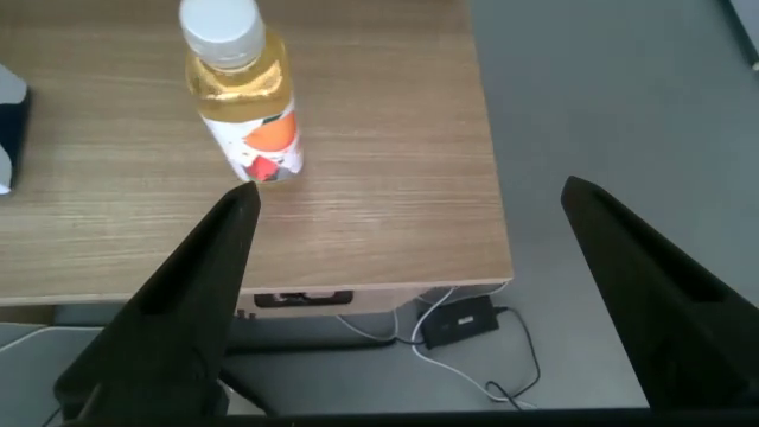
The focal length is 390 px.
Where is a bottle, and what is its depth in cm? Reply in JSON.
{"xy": [238, 64], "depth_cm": 20.6}
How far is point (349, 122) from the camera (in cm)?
39.6
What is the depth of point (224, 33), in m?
0.19
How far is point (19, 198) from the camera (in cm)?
32.7
